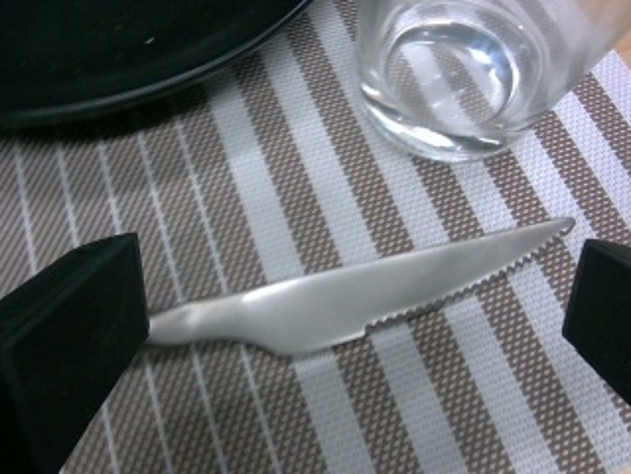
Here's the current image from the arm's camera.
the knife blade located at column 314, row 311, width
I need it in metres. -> Roughly 0.02 metres.
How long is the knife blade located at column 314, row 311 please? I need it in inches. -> Probably 4 inches.
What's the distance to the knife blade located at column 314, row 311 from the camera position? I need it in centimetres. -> Its depth is about 12 centimetres.
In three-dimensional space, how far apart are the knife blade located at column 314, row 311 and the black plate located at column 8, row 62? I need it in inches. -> I'd say 5 inches.
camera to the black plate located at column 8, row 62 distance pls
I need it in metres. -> I'd say 0.14 metres.
